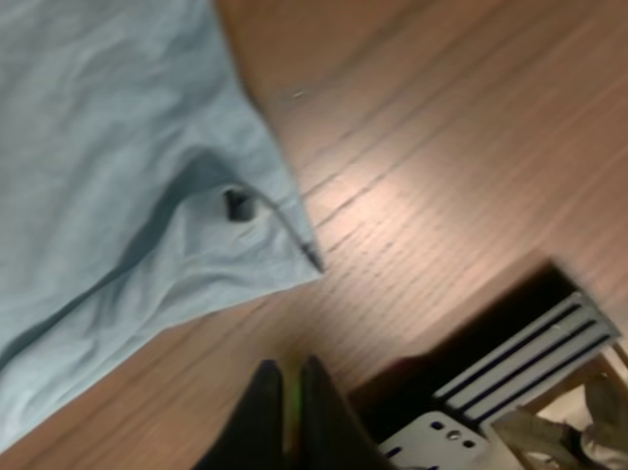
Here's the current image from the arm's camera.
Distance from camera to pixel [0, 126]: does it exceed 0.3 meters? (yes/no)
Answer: no
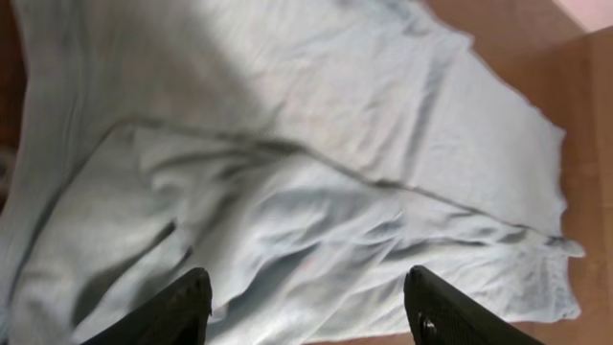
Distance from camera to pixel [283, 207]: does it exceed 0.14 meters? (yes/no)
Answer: yes
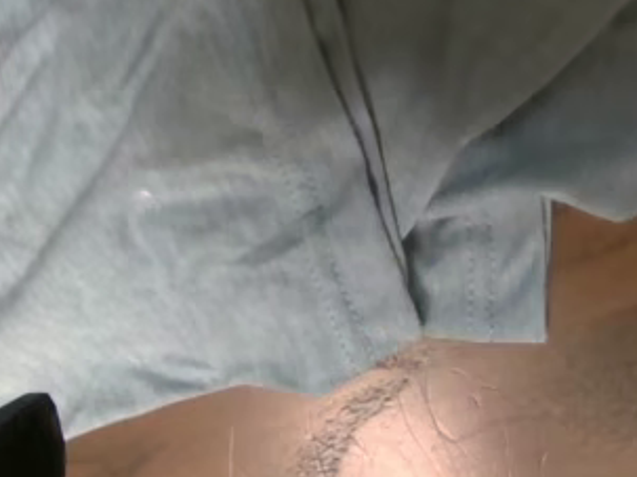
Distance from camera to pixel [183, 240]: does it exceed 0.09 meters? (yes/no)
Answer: yes
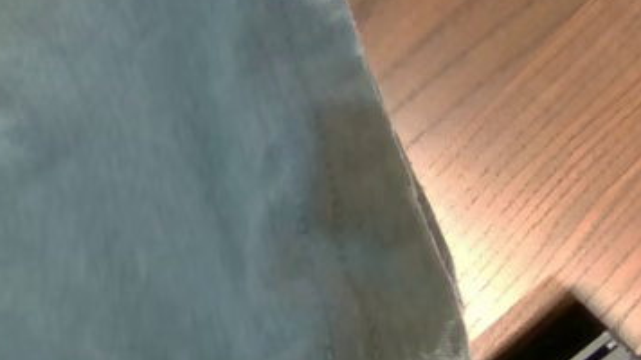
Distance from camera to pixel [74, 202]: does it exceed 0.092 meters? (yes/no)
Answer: yes
